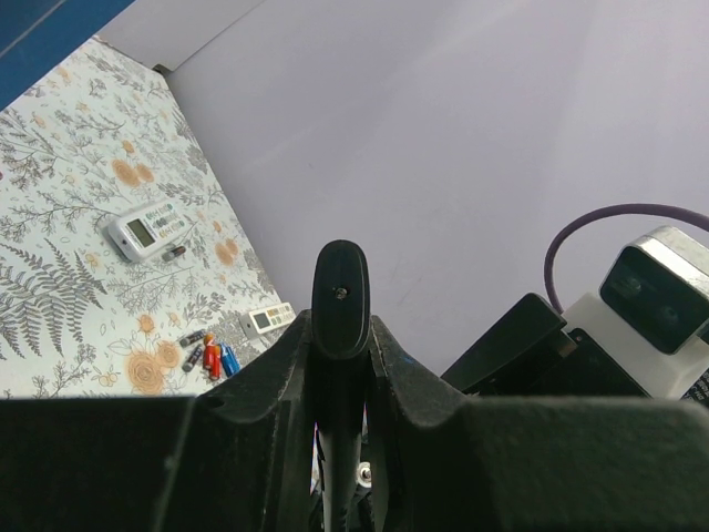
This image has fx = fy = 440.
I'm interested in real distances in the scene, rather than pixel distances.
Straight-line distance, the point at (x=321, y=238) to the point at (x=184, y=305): 0.332 m.
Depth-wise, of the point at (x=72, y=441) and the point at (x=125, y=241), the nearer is the point at (x=72, y=441).
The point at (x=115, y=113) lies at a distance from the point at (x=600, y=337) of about 0.618 m.
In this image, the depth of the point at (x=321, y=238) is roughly 0.794 m.
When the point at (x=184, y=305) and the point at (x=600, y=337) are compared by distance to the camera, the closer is the point at (x=600, y=337).
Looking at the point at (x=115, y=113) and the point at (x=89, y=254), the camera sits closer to the point at (x=89, y=254).
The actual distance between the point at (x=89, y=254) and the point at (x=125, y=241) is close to 0.039 m.
